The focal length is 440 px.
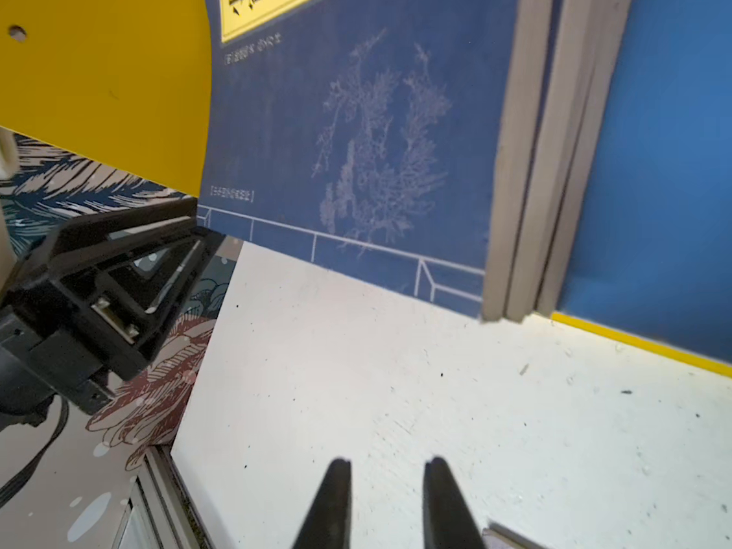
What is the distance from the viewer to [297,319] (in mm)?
465

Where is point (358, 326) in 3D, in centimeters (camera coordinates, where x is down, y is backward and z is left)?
(4.1, -39.3, 0.5)

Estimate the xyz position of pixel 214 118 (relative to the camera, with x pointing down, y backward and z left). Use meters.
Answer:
(-0.076, -0.223, 0.078)

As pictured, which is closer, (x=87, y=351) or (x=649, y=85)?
(x=649, y=85)

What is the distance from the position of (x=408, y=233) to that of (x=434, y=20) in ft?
0.168

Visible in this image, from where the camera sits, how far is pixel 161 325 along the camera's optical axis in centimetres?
24.1

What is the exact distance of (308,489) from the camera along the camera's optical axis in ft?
1.299

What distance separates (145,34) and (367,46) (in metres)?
0.138

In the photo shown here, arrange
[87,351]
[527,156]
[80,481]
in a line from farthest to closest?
[80,481]
[87,351]
[527,156]

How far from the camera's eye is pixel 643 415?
222 mm

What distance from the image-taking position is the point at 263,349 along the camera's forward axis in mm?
499

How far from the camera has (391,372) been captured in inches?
13.93

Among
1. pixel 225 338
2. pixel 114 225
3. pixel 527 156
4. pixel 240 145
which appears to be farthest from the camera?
pixel 225 338

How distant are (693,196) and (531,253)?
0.041 m

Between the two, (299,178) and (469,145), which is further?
(299,178)

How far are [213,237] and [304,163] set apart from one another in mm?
118

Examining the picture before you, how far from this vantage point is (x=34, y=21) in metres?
0.179

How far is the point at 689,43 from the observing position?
106mm

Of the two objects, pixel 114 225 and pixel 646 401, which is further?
pixel 114 225

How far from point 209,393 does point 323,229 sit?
0.485m

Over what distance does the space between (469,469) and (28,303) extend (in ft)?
0.837

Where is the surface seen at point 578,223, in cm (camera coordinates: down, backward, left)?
(-1.4, -11.9, -6.0)

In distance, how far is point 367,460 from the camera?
35.2 centimetres
